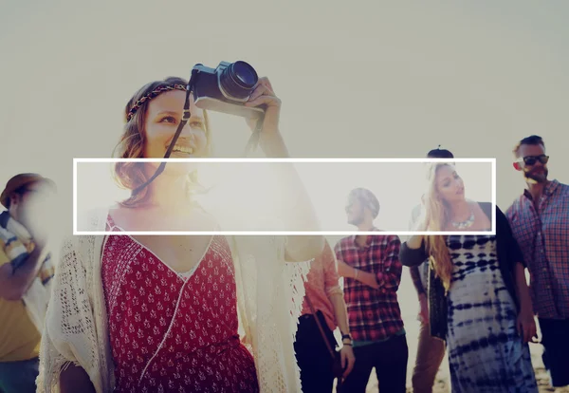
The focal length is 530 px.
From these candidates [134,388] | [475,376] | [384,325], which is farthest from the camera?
[384,325]

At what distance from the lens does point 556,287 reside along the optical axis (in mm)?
2031

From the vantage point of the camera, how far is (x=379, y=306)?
1.96m

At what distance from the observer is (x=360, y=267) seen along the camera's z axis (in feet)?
6.66

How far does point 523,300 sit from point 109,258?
142 centimetres

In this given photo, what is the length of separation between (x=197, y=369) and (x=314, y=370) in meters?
1.02

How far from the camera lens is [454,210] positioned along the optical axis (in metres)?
1.78

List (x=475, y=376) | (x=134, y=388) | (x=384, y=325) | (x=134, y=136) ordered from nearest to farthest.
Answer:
(x=134, y=388), (x=134, y=136), (x=475, y=376), (x=384, y=325)

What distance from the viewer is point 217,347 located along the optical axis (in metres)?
0.83

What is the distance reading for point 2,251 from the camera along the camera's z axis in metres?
1.73

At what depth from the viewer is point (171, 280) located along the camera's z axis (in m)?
0.84

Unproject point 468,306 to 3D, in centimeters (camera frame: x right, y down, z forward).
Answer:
(55, 33, 160)

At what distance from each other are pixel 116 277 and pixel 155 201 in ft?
0.65

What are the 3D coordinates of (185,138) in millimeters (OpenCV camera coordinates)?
(-174, -102, 935)

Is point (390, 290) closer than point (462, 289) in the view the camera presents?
No

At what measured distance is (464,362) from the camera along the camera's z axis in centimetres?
160

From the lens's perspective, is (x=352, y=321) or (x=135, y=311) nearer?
(x=135, y=311)

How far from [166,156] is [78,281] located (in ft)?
0.83

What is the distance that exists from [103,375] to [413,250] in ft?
3.84

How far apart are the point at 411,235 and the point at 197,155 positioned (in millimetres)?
1028

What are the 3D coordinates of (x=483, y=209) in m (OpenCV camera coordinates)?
(0.65, 0.04, 1.74)

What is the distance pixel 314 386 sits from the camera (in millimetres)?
1749

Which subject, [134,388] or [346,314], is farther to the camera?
[346,314]
